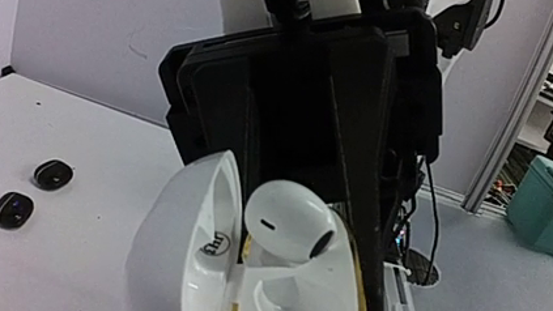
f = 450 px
Would a gripper moving from the white earbud at [288, 218] to the lid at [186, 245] need to go leftward in the frame?
=> Yes.
To shift the view from the lid toward the white earbud at [288, 218], should the camera pan right or left?
=> Right.
